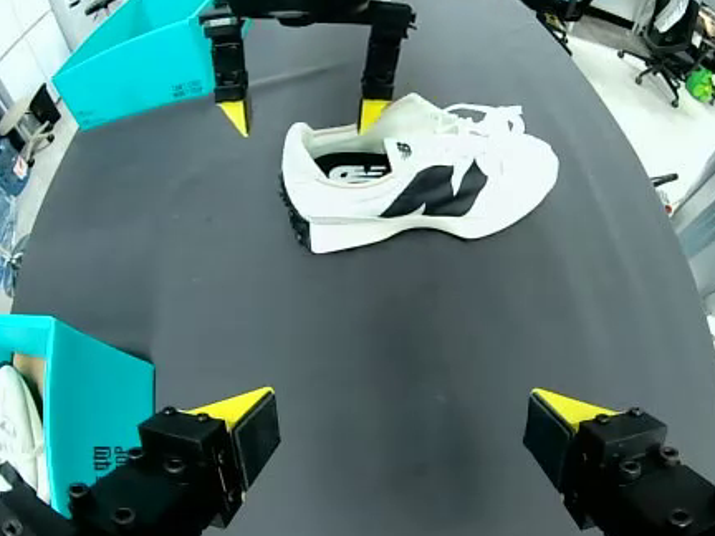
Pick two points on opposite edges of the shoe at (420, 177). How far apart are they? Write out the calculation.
Real size ≈ 12.5 cm
Opposite edges: (412, 96), (425, 228)
Size in the image = √((425 - 412)² + (228 - 96)²) = 133 px
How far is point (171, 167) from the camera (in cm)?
36.6
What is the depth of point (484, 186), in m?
0.317
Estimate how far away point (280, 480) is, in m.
0.238
